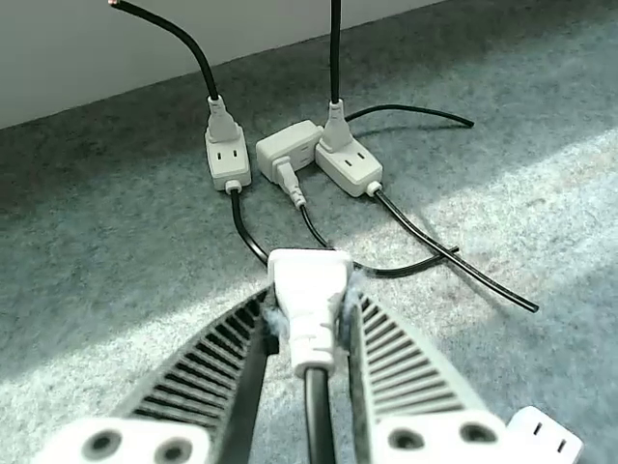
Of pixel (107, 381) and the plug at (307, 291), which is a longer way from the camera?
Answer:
pixel (107, 381)
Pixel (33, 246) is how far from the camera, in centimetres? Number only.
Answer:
30.4
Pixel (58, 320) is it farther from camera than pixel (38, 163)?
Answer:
No
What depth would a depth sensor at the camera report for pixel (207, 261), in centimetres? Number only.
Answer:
29.3
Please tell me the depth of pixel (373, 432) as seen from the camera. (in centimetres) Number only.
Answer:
7.5
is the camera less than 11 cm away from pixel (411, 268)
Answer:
No
